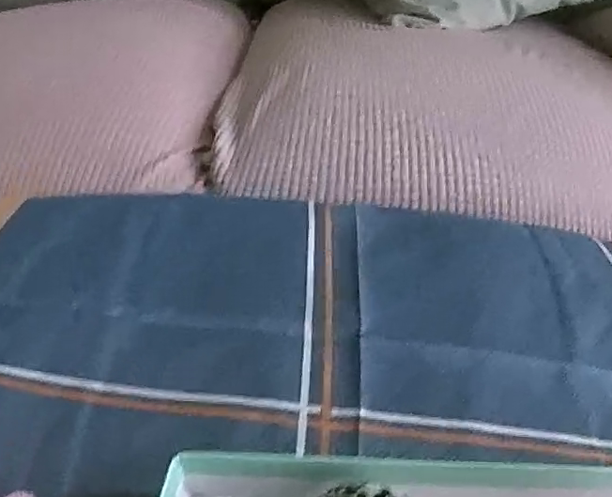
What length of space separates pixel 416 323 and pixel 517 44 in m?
0.461

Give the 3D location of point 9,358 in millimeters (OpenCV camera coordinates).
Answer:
(-140, 49, 244)

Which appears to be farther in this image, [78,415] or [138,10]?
[138,10]

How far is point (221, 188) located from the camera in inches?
16.70

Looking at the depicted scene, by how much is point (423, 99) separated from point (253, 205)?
214 millimetres

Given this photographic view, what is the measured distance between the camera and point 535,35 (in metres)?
0.635

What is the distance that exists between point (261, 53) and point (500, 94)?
10.43 inches

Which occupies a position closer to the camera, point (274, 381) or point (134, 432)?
point (134, 432)

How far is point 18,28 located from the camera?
2.225 feet

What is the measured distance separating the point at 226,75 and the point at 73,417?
486 millimetres

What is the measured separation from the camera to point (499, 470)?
189mm

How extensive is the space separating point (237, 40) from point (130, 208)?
0.462 meters

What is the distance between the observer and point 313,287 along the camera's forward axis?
292 millimetres

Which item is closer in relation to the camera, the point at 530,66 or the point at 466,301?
the point at 466,301

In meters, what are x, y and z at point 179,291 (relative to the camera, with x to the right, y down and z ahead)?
(-0.063, 0.022, 0.285)

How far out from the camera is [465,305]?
0.949 ft

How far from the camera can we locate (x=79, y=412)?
0.741 ft

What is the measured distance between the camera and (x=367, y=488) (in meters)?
0.179

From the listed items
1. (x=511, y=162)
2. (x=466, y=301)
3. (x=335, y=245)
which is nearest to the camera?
(x=466, y=301)

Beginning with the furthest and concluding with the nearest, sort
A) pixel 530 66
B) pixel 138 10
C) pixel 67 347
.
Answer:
pixel 138 10
pixel 530 66
pixel 67 347

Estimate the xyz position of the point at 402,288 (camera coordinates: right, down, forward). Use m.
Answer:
(0.050, 0.019, 0.295)

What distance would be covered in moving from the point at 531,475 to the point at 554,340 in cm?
10.3

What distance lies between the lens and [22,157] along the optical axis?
420 mm
